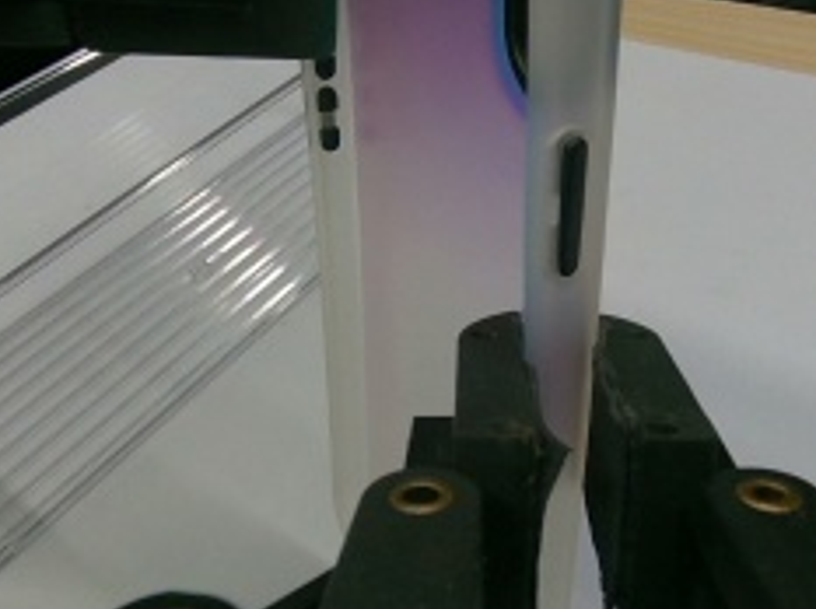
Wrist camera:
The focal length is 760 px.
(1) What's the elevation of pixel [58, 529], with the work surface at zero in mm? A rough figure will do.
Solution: 0 mm.
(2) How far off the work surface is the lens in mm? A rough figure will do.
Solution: 185 mm.
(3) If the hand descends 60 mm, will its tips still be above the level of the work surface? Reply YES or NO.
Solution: YES.
